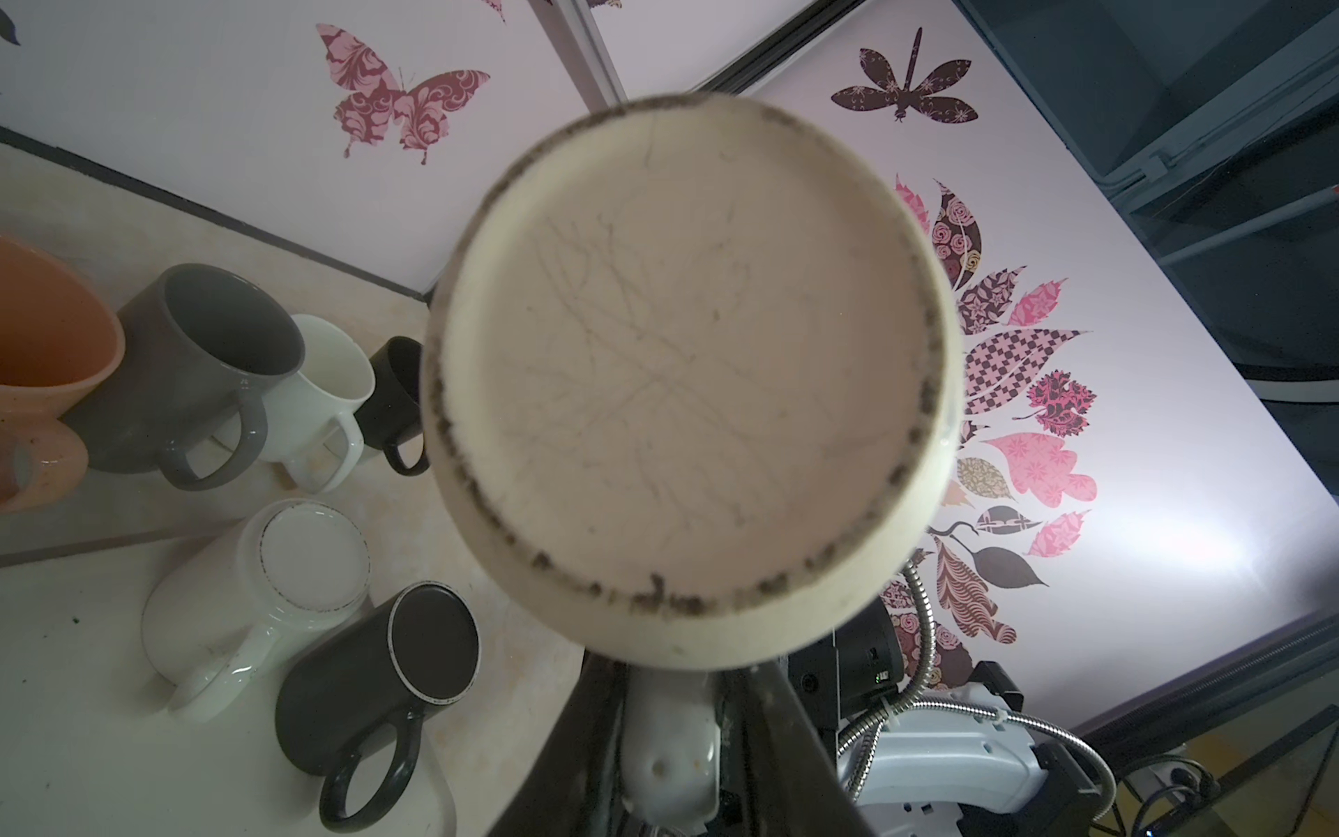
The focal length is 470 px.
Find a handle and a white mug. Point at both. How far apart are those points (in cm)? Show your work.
Handle: pixel (406, 716), depth ≈ 29.2 cm
White mug: pixel (272, 585), depth ≈ 26.3 cm
Gap in the image plane ≈ 10.5 cm
Depth gap = 29.2 - 26.3 = 2.9 cm
Straight-line distance = √(gap in the image plane² + depth gap²) = √(10.5² + 2.9²) = 10.9 cm
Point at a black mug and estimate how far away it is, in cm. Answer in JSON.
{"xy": [392, 669], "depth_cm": 28.8}
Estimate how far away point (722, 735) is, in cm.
7.3
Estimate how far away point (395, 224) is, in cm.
66.7
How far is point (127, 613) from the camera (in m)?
0.267
